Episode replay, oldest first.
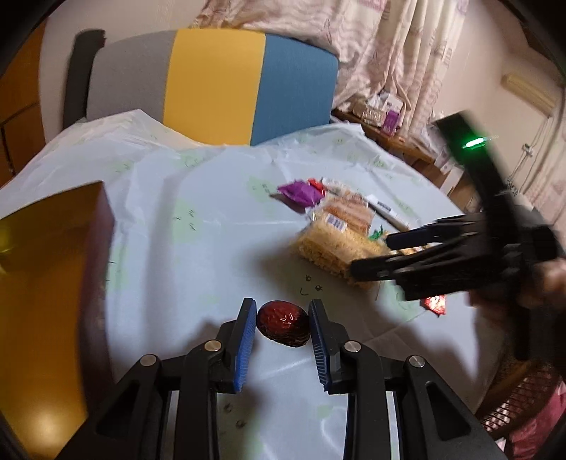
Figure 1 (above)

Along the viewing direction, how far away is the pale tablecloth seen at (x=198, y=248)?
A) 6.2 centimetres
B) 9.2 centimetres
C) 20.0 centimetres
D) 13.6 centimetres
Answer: C)
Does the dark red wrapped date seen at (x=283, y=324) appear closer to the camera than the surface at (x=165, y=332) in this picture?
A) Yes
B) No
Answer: A)
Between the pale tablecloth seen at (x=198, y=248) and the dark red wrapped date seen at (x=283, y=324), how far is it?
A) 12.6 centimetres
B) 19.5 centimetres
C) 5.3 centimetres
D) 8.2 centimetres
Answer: A)
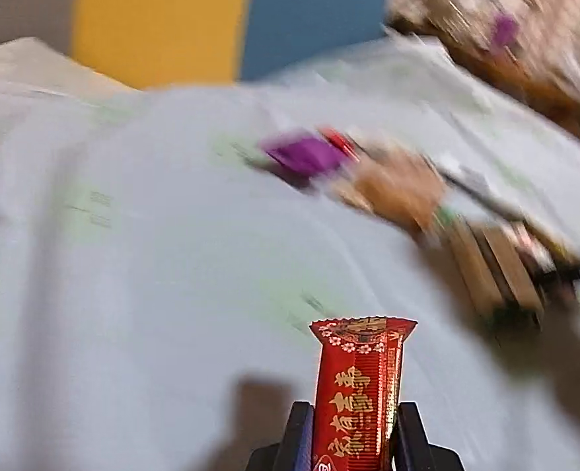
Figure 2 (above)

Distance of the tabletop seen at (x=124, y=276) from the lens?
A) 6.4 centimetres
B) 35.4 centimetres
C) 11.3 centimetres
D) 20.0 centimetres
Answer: D)
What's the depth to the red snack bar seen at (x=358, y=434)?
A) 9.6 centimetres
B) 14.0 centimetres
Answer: A)
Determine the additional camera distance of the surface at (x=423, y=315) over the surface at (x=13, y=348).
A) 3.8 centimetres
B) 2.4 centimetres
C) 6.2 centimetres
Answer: C)
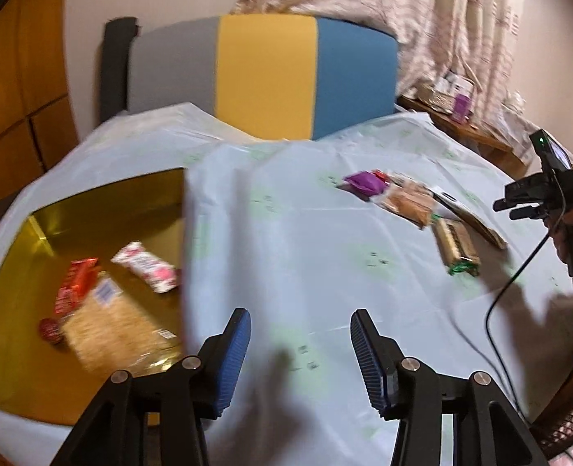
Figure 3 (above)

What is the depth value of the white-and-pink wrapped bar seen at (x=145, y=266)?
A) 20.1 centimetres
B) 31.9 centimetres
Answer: A)
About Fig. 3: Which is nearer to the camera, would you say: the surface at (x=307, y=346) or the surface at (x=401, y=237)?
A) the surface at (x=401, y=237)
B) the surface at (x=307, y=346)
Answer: B)
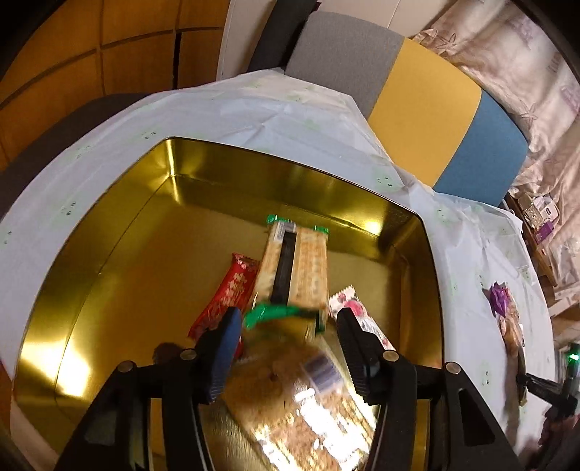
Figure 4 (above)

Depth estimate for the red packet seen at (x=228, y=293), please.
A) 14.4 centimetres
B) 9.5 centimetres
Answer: A)
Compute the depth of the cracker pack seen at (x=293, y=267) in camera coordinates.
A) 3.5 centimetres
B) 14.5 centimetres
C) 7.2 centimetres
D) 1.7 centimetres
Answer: B)
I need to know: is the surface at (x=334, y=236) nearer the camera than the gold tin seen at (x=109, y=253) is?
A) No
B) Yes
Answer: A)
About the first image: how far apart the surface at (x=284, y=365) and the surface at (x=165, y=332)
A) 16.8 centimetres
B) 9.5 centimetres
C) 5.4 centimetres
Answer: B)
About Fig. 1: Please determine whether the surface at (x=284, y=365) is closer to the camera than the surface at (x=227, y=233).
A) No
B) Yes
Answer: B)
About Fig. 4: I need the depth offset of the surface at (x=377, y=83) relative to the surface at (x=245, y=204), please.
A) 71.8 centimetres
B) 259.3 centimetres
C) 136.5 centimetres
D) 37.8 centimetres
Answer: D)
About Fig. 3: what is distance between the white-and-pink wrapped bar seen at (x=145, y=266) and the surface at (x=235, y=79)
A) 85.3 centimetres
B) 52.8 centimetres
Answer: A)
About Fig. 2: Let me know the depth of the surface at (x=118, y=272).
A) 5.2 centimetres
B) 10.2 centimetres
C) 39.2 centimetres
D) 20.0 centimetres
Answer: D)
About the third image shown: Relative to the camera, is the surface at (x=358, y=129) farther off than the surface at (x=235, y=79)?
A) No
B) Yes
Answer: B)
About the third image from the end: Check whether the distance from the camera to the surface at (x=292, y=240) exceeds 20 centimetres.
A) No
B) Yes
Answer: B)
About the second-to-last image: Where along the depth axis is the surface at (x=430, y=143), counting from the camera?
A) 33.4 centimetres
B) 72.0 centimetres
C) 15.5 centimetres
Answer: B)
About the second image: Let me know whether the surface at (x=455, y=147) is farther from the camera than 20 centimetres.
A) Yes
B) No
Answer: A)
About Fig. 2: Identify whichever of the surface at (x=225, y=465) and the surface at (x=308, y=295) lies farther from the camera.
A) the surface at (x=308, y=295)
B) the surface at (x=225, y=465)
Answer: A)
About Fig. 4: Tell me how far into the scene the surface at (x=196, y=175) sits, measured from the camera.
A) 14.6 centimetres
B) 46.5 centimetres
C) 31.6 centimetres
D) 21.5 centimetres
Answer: D)
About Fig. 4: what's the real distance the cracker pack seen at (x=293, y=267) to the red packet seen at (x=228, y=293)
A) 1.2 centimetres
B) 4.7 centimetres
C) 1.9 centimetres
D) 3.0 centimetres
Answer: B)
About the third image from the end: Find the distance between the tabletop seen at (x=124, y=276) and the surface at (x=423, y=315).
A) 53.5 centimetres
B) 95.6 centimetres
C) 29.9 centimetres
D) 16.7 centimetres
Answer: D)
